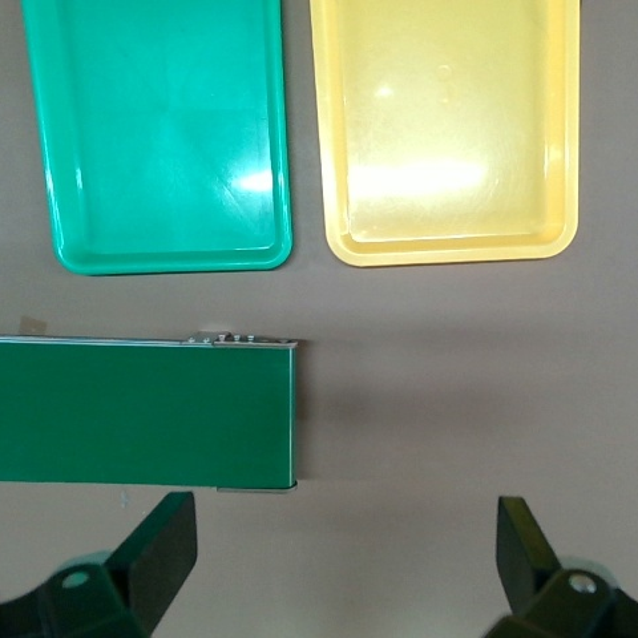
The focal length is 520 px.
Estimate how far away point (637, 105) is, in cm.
54.4
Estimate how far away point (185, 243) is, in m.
0.563
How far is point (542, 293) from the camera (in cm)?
57.4
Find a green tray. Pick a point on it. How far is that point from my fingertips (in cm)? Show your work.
Where the fingertips would meet: pixel (351, 508), depth ≈ 16.4 cm
Green tray: pixel (158, 92), depth ≈ 53.9 cm
Forward = object depth − fingertip depth = 53.9 − 16.4 = 37.5 cm
Right of the fingertips ≈ -22.8 cm
Down from the fingertips ≈ -30.2 cm
Total distance = √(forward² + right² + down²) = √(37.5² + (-22.8)² + (-30.2)²) = 53.3 cm
